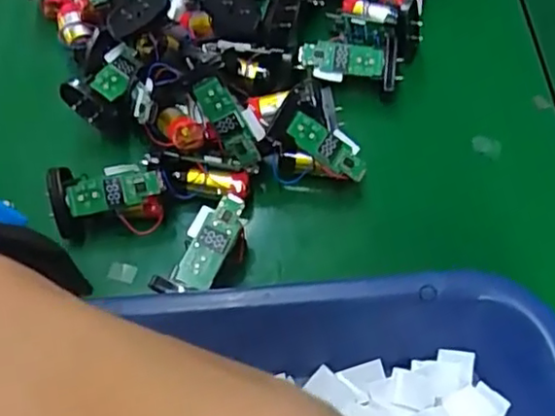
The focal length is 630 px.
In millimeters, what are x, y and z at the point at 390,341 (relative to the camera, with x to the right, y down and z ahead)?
(47, 56, 261)

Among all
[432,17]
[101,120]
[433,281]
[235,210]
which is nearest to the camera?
[433,281]

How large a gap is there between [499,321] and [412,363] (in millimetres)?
41

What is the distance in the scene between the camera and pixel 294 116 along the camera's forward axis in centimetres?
29.4

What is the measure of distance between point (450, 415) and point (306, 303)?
2.96 inches

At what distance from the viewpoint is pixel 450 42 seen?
0.340 metres

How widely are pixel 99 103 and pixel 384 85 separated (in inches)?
5.65

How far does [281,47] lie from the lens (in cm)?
33.0

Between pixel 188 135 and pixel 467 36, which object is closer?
pixel 188 135

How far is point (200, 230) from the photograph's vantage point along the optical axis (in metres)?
0.275

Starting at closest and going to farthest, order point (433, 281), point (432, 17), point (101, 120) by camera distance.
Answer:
point (433, 281)
point (101, 120)
point (432, 17)

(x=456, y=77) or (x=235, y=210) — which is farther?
(x=456, y=77)

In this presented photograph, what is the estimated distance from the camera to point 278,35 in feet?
1.078

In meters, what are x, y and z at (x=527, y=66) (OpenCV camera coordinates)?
(0.134, -0.076, 0.332)

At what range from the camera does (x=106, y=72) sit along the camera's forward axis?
320mm

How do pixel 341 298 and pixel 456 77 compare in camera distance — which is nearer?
pixel 341 298

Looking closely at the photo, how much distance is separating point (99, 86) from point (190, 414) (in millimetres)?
218

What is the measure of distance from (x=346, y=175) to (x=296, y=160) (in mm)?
25

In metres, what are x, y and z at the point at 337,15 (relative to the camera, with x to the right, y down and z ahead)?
(0.033, -0.107, 0.348)

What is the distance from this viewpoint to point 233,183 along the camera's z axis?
295mm

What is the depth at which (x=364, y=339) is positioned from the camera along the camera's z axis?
0.260 m

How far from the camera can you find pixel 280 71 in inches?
12.98

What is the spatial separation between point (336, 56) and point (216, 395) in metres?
0.224
